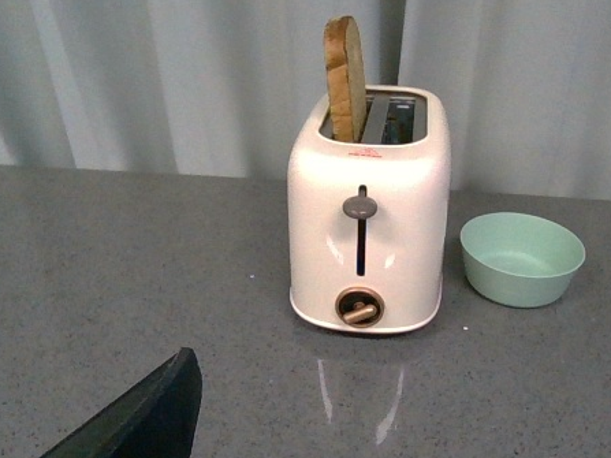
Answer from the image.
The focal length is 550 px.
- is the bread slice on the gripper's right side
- no
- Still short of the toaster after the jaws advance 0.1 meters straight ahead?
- yes
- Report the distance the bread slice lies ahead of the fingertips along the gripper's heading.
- 0.371 meters
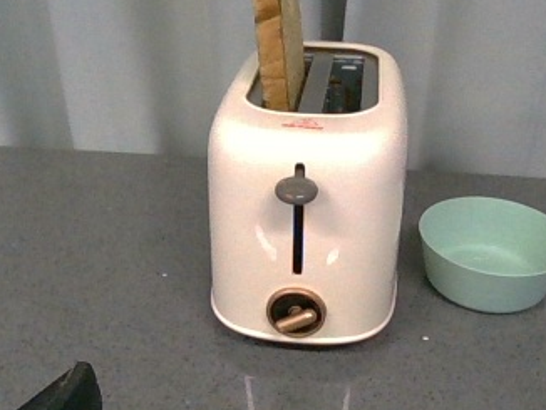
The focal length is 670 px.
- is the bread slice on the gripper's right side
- no
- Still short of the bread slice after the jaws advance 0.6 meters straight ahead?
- no
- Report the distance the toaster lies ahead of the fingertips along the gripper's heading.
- 0.273 meters
